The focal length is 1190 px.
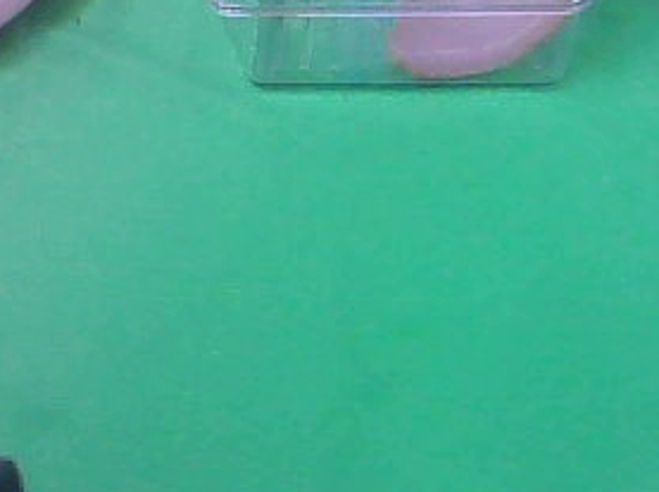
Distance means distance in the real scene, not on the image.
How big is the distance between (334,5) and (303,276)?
9.0cm

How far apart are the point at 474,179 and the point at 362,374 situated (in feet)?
0.27

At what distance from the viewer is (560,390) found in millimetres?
356

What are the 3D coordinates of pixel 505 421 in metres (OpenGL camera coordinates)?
(0.052, -0.052, -0.352)

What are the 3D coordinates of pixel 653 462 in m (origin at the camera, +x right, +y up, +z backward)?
(0.093, -0.062, -0.340)

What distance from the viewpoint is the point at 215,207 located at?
1.342ft

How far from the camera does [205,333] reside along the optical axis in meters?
0.38

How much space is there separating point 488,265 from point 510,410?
2.06 inches

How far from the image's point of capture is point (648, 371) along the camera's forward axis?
356mm

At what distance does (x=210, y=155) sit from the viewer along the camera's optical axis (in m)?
0.42

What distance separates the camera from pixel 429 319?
0.38 m

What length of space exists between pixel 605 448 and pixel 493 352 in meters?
0.04

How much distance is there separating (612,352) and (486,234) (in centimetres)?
5.9

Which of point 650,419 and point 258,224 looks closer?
point 650,419

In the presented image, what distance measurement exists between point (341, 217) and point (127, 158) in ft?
0.27

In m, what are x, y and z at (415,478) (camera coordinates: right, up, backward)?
(0.025, -0.068, -0.346)

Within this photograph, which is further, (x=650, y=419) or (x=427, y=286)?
(x=427, y=286)

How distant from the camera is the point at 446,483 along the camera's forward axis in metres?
0.34

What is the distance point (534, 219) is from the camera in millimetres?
392

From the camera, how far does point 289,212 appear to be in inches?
15.92
